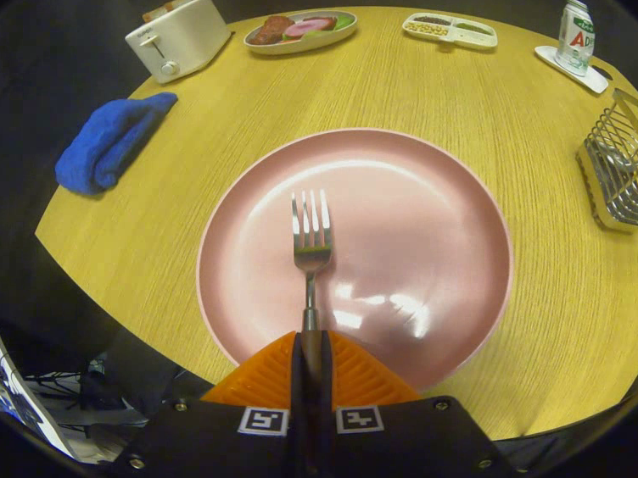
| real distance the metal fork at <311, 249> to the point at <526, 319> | 16cm |
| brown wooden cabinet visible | No |
